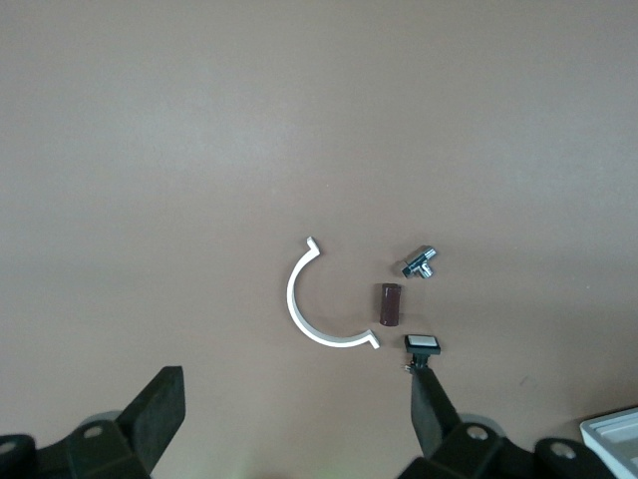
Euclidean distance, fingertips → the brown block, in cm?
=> 43.7 cm
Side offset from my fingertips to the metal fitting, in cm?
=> right: 15.8 cm
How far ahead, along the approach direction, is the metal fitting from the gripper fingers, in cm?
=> 41.8 cm
